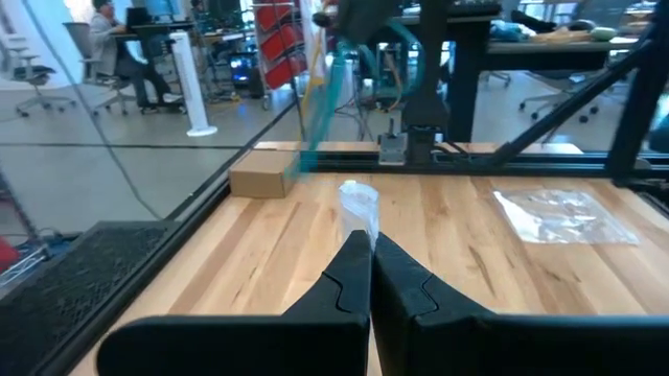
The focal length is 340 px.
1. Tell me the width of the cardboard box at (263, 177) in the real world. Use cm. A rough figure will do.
Around 12cm across.
